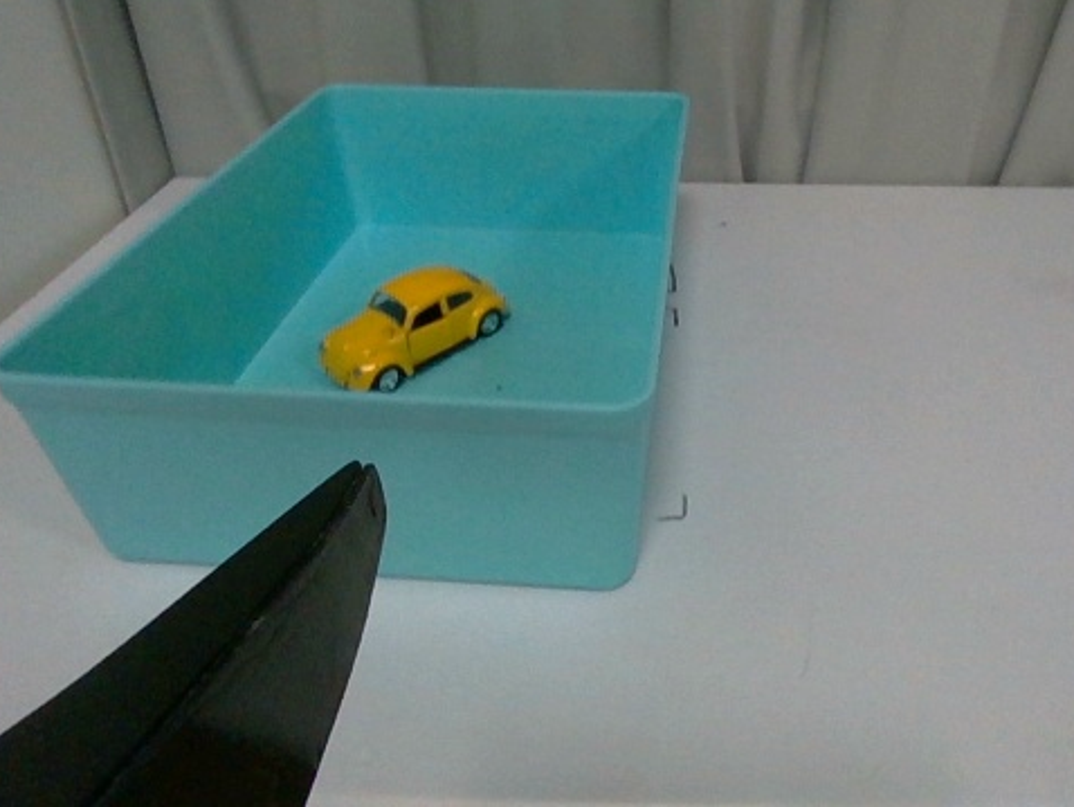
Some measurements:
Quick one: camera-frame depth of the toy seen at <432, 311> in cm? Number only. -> 47.8
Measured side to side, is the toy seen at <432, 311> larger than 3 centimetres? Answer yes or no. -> yes
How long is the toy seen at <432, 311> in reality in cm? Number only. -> 9.6
